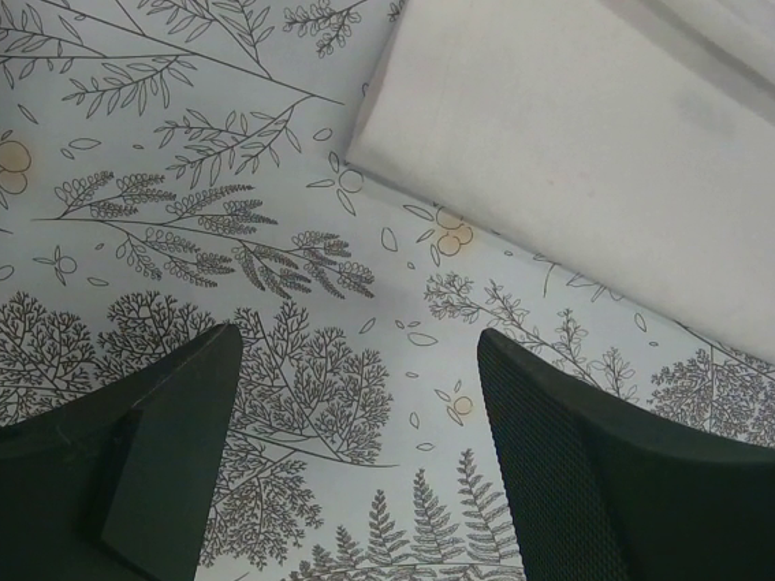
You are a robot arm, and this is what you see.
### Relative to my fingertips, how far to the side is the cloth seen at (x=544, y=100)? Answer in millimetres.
65 mm to the right

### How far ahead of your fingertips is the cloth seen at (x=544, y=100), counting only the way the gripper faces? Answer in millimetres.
82 mm

